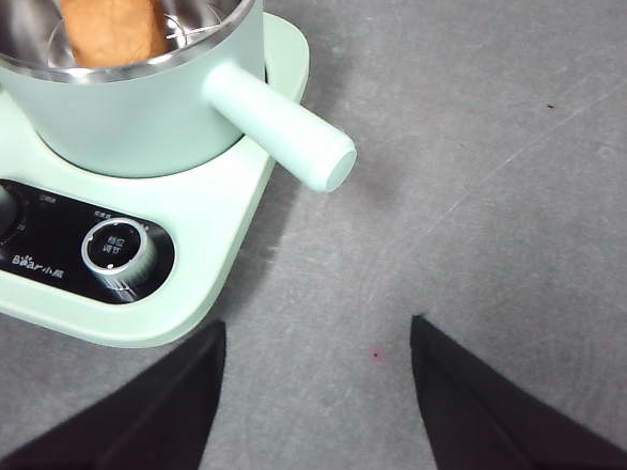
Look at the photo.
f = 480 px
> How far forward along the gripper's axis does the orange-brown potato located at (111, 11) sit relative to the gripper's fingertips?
about 16 centimetres
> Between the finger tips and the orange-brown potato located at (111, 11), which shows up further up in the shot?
the orange-brown potato located at (111, 11)
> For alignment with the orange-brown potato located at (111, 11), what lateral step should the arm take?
left 10 centimetres
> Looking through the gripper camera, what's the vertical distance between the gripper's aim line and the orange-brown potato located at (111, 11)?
up 8 centimetres
